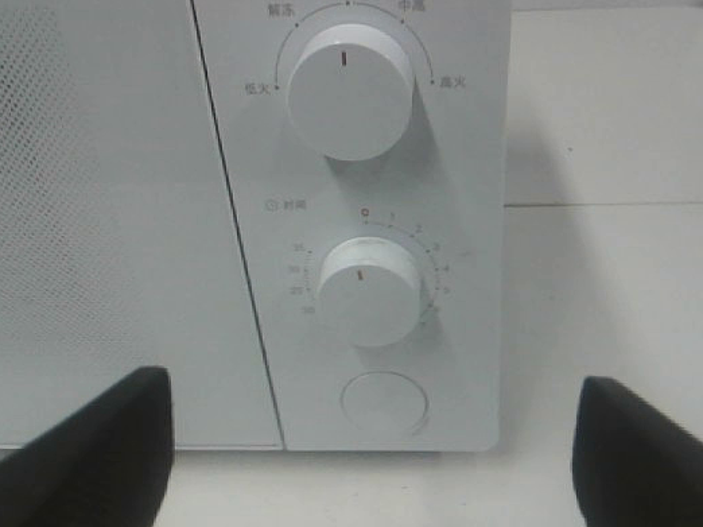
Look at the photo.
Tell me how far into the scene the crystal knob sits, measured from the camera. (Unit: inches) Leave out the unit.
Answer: crystal knob not found
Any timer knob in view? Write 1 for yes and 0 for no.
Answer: 1
